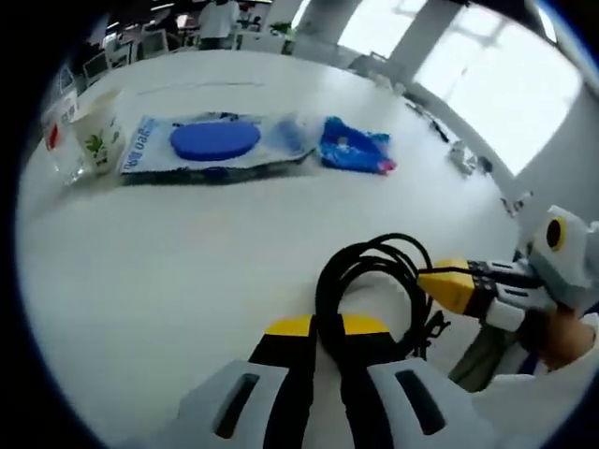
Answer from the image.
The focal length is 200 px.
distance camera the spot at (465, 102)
54.5 in
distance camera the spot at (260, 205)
6.8 in
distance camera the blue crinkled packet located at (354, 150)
10.6 in
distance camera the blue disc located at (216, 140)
7.1 in
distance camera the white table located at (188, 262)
4.8 in
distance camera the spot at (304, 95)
14.4 in
